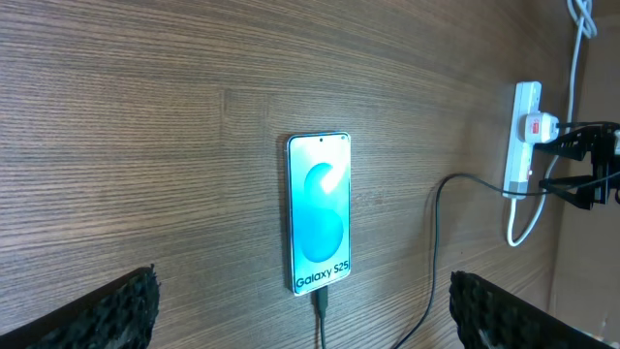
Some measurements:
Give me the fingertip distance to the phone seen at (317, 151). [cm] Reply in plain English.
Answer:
The phone is located 18.9 cm from the end effector's fingertips.
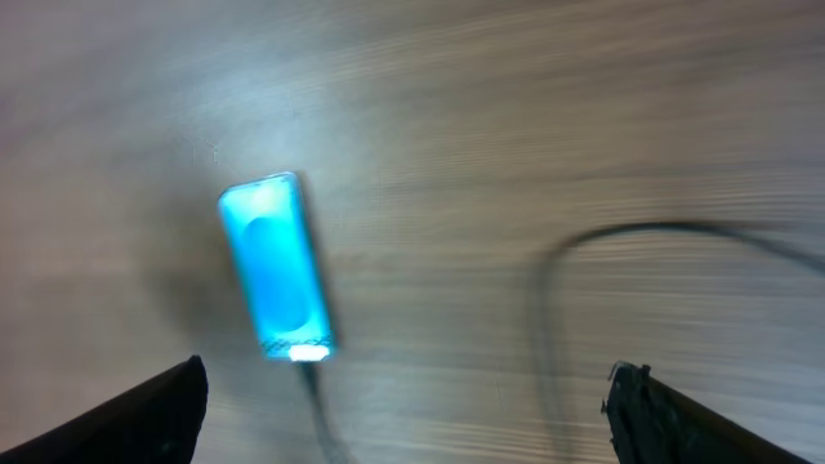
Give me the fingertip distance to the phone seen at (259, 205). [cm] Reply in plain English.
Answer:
The phone is located 25.7 cm from the end effector's fingertips.
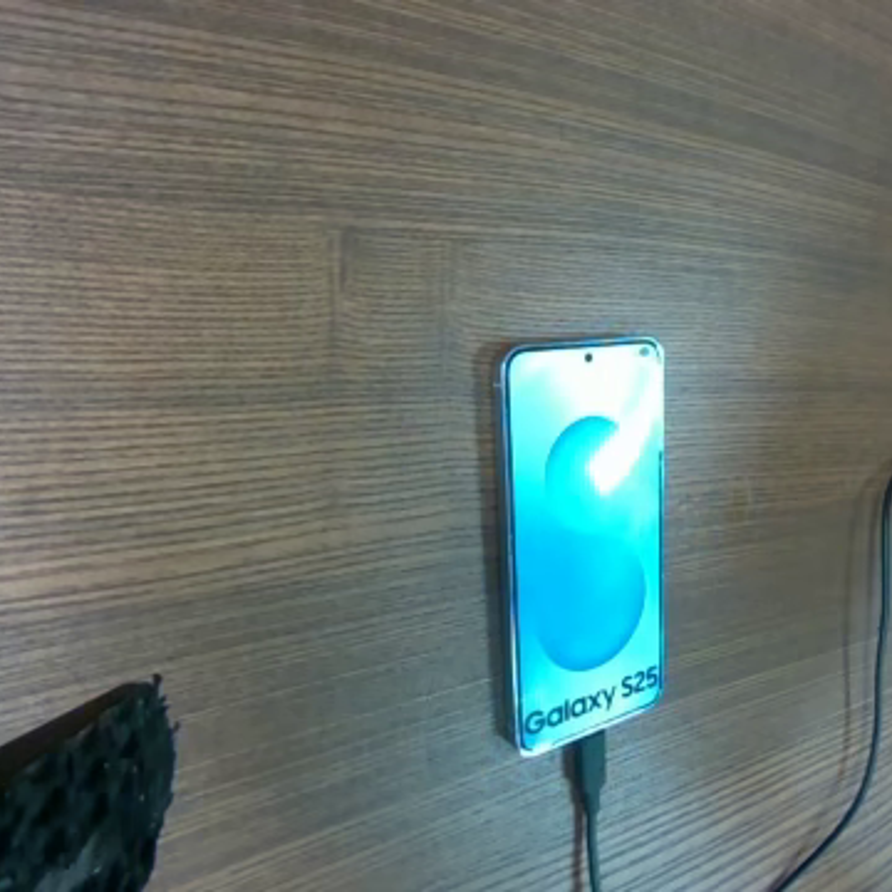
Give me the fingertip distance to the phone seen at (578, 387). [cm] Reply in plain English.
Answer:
The phone is located 18.9 cm from the end effector's fingertips.
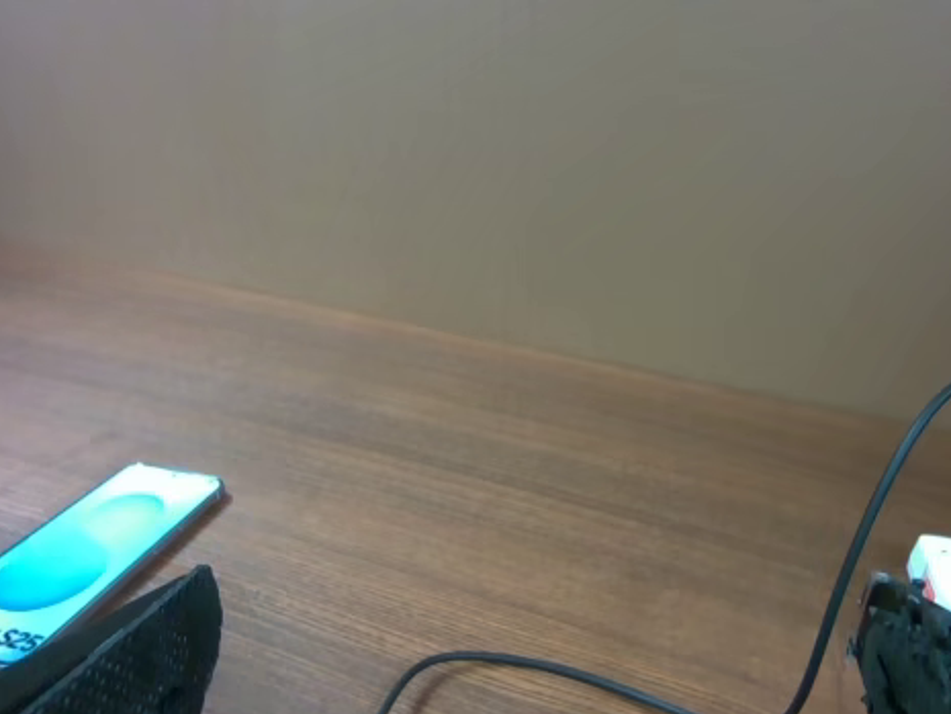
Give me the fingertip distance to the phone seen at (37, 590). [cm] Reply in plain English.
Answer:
The phone seen at (37, 590) is located 33.2 cm from the end effector's fingertips.
